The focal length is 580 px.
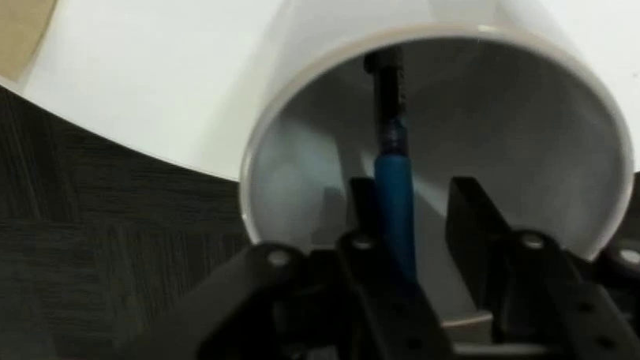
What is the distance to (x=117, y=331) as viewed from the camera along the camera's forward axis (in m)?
1.513

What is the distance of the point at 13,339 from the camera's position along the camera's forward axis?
60.65 inches

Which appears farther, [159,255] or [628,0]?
[159,255]

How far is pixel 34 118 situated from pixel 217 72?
1.009 metres

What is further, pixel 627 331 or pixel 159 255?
pixel 159 255

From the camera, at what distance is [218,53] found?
24.9 cm

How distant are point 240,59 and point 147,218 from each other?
1084 mm

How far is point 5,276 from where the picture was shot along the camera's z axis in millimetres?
1392

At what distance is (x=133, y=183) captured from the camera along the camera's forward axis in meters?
1.212

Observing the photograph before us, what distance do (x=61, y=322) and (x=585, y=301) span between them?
1.603 m

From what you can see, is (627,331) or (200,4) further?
(200,4)

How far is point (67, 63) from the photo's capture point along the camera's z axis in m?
0.251

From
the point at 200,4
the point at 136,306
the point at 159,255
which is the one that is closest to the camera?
the point at 200,4

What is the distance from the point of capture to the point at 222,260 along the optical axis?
134.9 cm

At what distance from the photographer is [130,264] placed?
4.462 feet

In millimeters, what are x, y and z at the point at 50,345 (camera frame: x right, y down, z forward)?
(-720, 440, 1551)

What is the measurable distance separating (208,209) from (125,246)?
234mm

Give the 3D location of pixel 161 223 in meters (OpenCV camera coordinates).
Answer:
(-0.351, 0.096, 1.279)

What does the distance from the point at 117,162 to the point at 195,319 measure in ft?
3.772

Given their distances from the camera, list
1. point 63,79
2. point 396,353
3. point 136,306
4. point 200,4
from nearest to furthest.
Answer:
point 396,353 < point 200,4 < point 63,79 < point 136,306

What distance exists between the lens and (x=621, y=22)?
243 millimetres

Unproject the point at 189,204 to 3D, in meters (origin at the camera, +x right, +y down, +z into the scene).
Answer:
(-0.283, 0.053, 1.246)

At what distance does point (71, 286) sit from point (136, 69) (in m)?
1.305
